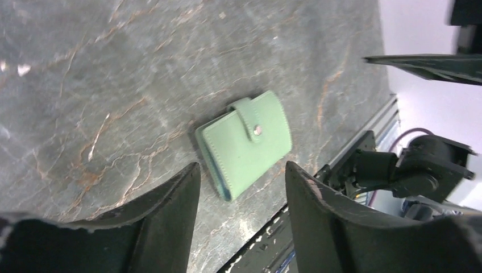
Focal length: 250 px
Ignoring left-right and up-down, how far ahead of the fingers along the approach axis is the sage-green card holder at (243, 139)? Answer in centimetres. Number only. 6
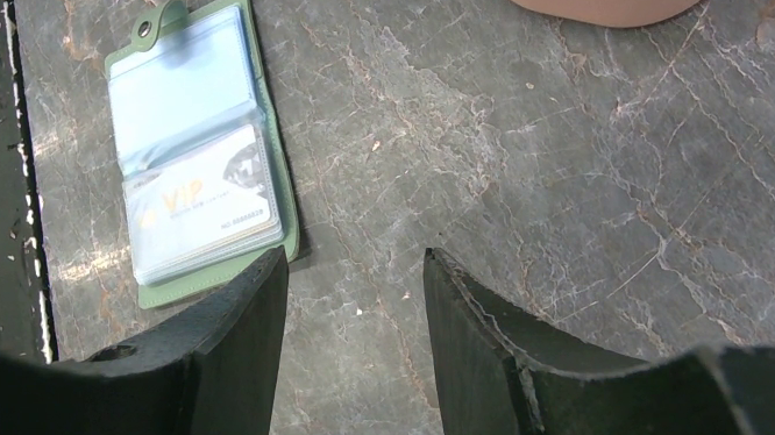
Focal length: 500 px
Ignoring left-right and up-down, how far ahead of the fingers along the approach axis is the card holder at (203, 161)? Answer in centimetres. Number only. 10
